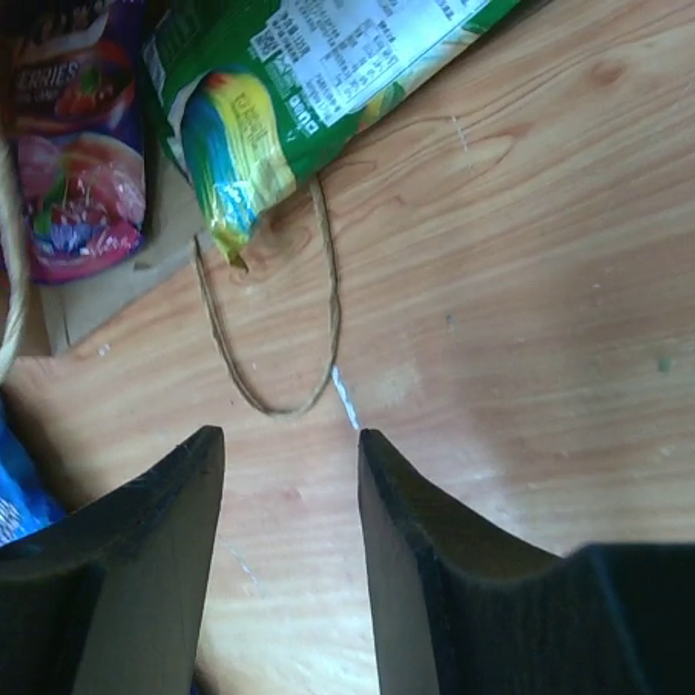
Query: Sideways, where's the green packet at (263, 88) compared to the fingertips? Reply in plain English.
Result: The lateral move that lines the hand up with the green packet at (263, 88) is 1.2 centimeters to the left.
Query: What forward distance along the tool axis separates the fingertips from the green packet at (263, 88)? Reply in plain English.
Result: Projected onto the approach axis, the distance from the fingertips to the green packet at (263, 88) comes to 12.9 centimeters.
